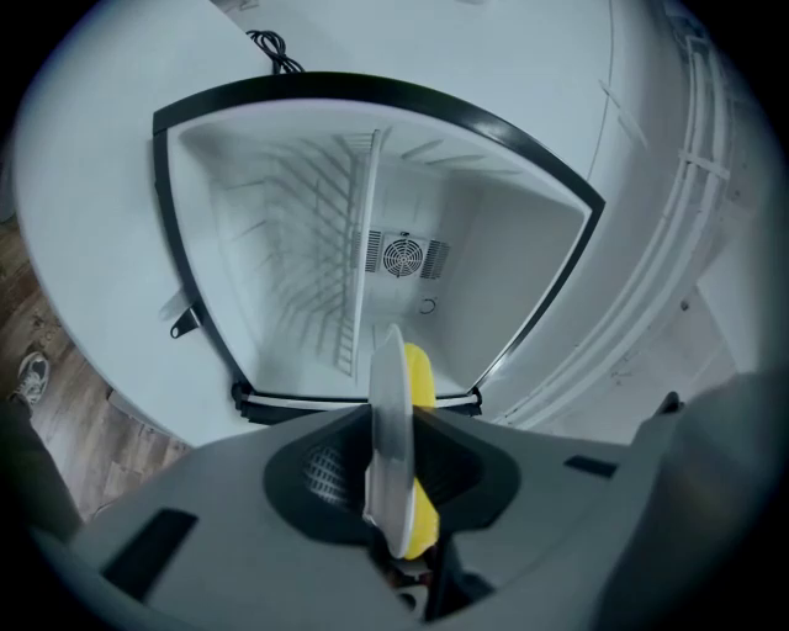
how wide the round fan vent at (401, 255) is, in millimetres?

Something like 80 millimetres.

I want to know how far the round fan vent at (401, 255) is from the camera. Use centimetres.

About 36.1 centimetres from the camera.

